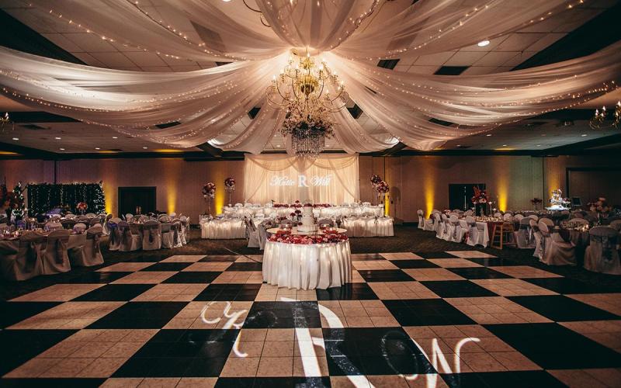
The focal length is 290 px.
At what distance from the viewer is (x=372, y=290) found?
14.4 feet

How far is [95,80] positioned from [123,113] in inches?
27.8

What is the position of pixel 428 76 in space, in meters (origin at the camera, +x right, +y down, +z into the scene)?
(1.25, -1.25, 3.05)

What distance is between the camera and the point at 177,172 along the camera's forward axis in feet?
46.4

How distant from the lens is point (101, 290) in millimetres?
4473

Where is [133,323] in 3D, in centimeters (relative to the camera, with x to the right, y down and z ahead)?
(-204, 149, 332)

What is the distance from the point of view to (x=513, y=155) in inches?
561

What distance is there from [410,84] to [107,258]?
754 cm

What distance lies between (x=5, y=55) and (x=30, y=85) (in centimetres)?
36

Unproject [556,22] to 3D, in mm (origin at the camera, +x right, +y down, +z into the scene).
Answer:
(3018, -2096, 3514)

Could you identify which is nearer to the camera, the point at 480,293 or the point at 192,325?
the point at 192,325

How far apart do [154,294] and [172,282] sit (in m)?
0.64

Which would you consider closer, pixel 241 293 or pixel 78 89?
pixel 78 89

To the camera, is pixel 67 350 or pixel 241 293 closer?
pixel 67 350

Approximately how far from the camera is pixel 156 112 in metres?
3.48

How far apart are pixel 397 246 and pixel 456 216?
2383 millimetres

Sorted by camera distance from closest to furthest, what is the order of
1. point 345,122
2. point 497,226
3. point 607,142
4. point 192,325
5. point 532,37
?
1. point 192,325
2. point 532,37
3. point 345,122
4. point 497,226
5. point 607,142

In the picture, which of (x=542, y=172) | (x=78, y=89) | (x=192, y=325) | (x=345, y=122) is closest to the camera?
(x=78, y=89)

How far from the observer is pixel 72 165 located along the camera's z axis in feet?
46.0

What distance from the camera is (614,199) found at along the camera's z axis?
14.3 metres

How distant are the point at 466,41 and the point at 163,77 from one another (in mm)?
2808

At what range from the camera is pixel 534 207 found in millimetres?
14234

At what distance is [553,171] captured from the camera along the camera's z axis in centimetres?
1440
